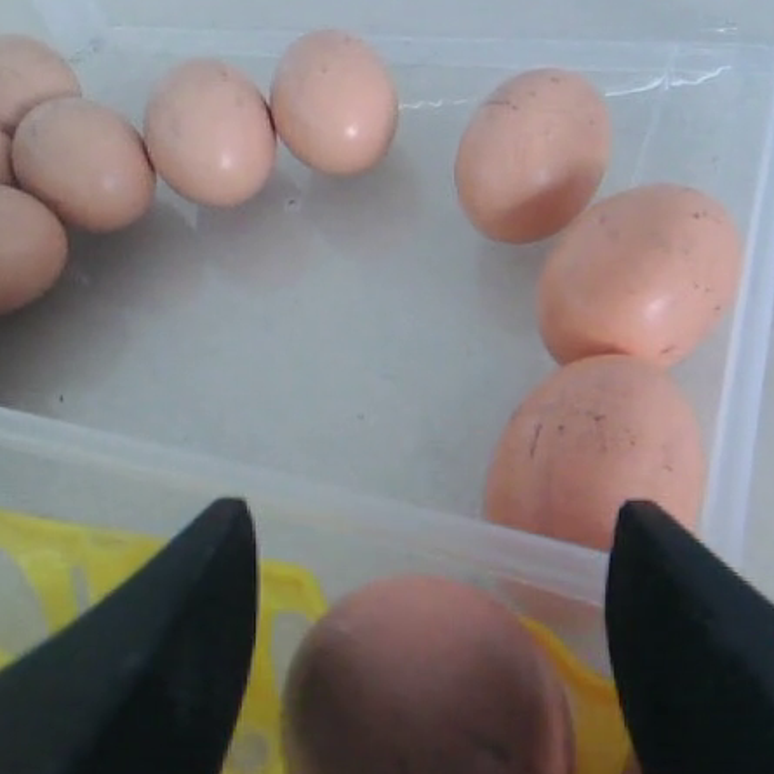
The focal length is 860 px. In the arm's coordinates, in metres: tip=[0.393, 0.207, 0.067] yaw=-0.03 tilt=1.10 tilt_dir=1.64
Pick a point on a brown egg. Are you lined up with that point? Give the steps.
Brown egg: pixel (428, 689)
Spot straight below the gripper: (448, 586)
Offset right in the image ≈ -0.002 m
Offset up in the image ≈ -0.016 m
Image right, in the arm's axes = (cos(yaw), sin(yaw)) = (cos(-0.03), sin(-0.03)) = (1.000, -0.030)
Image up, in the arm's axes = (-sin(yaw), cos(yaw)) = (0.030, 1.000)
Move = offset right × image right + offset up × image up = -0.002 × (1.000, -0.030) + (-0.016) × (0.030, 1.000) = (-0.002, -0.016) m
New position = tip + move = (0.393, 0.207) + (-0.002, -0.016) = (0.391, 0.191) m
Distance to move = √((-0.002)² + (-0.016)²) = 0.016 m
Lined up (within 0.02 m)? 0.016 < 0.02, so yes
